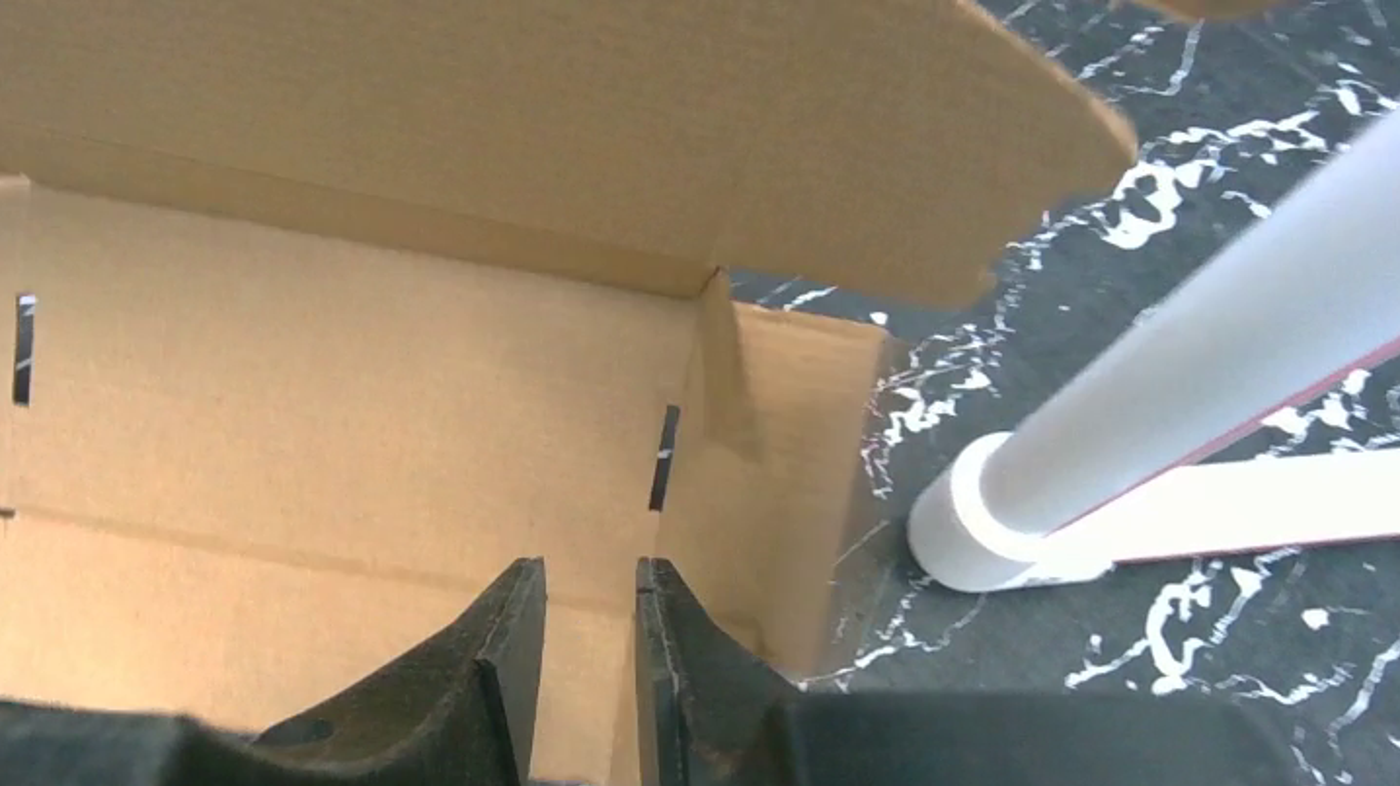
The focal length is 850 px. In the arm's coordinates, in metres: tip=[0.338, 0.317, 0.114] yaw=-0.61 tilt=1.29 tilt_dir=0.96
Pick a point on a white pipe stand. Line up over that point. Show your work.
White pipe stand: pixel (1324, 291)
Going straight down, the gripper lands at: (592, 673)
Gap right in the picture: about 0.098 m
Gap up in the picture: about 0.021 m
Picture right, in the arm's axes = (cos(yaw), sin(yaw)) = (cos(-0.61), sin(-0.61)) = (0.820, -0.573)
Picture up, in the arm's axes = (-sin(yaw), cos(yaw)) = (0.573, 0.820)
Move = gap right * picture right + gap up * picture up = 0.098 * (0.820, -0.573) + 0.021 * (0.573, 0.820) = (0.092, -0.039) m
New position = tip + move = (0.338, 0.317) + (0.092, -0.039) = (0.430, 0.278) m
Length of the move = sqrt(0.092^2 + (-0.039)^2) = 0.100 m
Already lined up (within 0.02 m)? 0.100 >= 0.02, so no
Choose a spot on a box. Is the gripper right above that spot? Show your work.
Box: pixel (371, 223)
Going straight down, the gripper lands at: (592, 673)
Gap right in the picture: about -0.052 m
Gap up in the picture: about 0.090 m
Picture right, in the arm's axes = (cos(yaw), sin(yaw)) = (cos(-0.61), sin(-0.61)) = (0.820, -0.573)
Picture up, in the arm's axes = (-sin(yaw), cos(yaw)) = (0.573, 0.820)
Move = gap right * picture right + gap up * picture up = -0.052 * (0.820, -0.573) + 0.090 * (0.573, 0.820) = (0.009, 0.104) m
New position = tip + move = (0.338, 0.317) + (0.009, 0.104) = (0.347, 0.421) m
Length of the move = sqrt(0.009^2 + 0.104^2) = 0.104 m
Lined up (within 0.02 m)? 0.104 >= 0.02, so no
